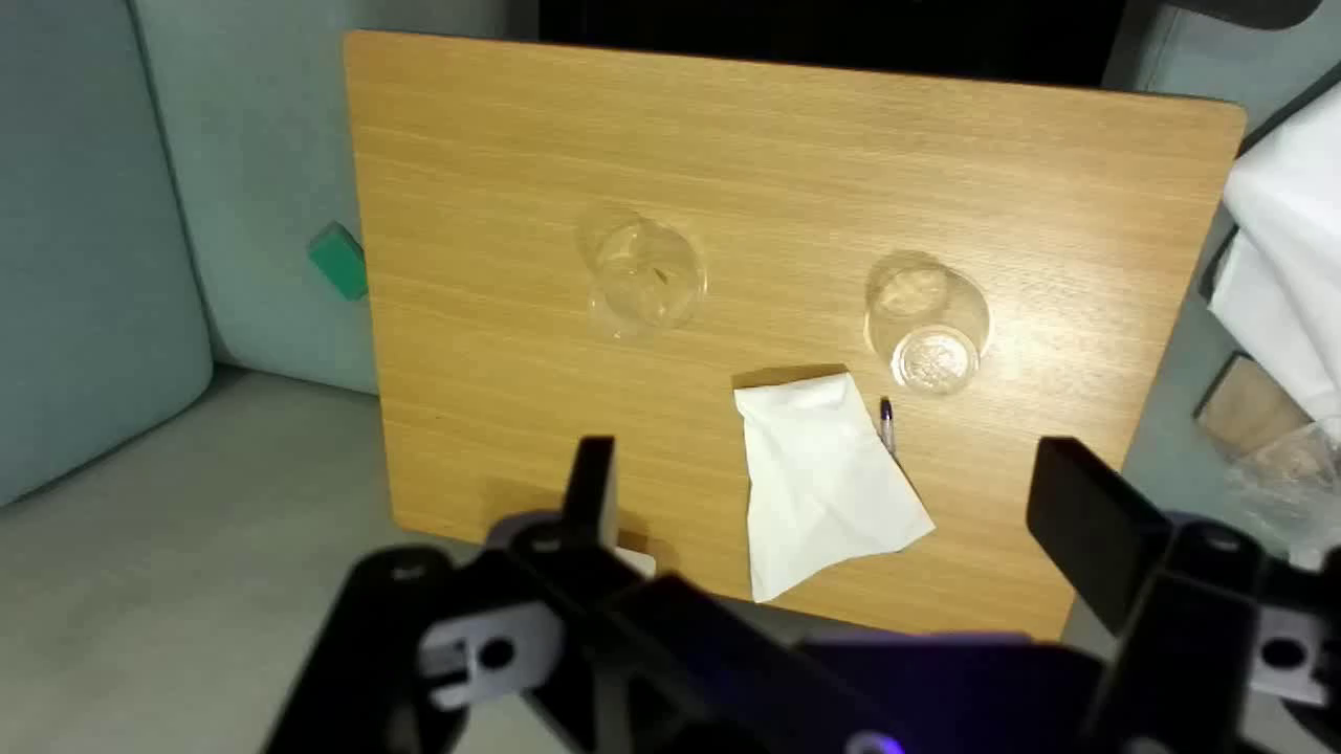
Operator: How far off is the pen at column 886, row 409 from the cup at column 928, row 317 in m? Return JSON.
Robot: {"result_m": 0.085}
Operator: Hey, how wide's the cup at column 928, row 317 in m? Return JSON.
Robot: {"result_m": 0.089}
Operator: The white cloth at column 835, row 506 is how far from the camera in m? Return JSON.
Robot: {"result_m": 0.667}
